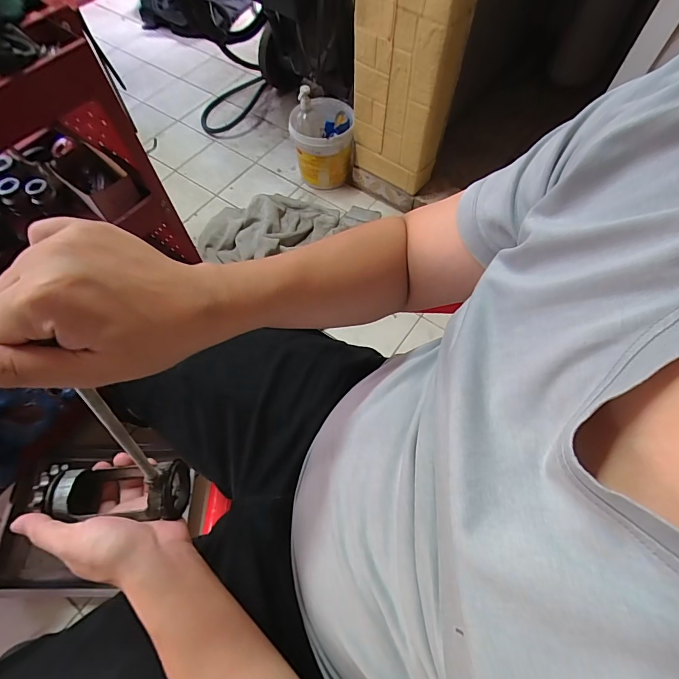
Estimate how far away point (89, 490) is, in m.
0.314
